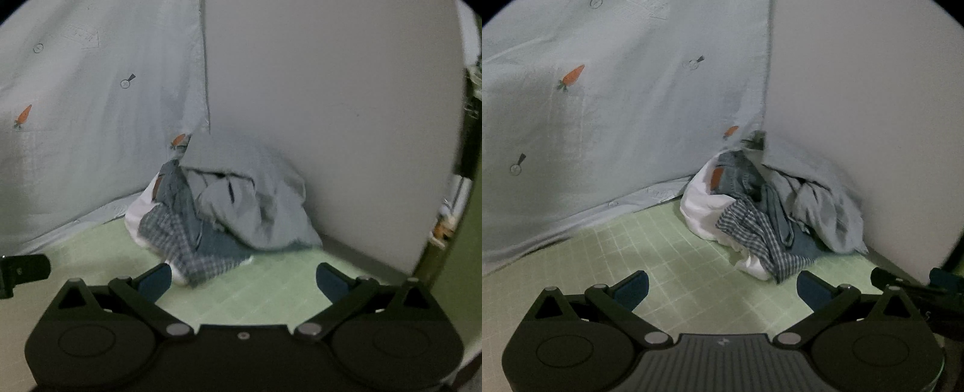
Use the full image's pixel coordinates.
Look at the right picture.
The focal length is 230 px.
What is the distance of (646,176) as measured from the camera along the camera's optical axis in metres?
0.565

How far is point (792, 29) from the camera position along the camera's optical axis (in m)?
0.447

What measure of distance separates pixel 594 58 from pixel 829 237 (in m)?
0.577

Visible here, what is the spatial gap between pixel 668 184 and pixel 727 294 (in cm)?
38.3

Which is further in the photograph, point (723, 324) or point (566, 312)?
point (723, 324)

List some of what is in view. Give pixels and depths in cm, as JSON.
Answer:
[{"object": "plain white wall", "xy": [859, 105], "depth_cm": 40.8}, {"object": "green grid mat", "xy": [674, 271], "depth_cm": 42.3}, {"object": "pale grey garment", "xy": [829, 210], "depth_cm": 40.5}, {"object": "white garment", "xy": [702, 202], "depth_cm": 50.9}]

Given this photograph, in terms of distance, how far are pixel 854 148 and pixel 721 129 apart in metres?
0.384

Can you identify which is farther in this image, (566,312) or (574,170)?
(574,170)

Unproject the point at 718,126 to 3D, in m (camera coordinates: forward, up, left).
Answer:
(0.628, 0.250, 0.007)

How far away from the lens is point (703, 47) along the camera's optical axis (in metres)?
0.446

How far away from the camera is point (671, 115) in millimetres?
512

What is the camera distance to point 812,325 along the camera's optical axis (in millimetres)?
62

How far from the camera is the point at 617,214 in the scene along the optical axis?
543 mm

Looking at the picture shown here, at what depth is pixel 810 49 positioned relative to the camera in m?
0.441

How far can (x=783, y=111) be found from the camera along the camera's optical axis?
0.597 meters

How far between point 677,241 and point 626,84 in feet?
1.209

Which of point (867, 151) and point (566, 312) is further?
point (867, 151)

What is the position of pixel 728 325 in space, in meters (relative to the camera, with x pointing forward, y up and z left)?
(0.332, -0.186, -0.012)
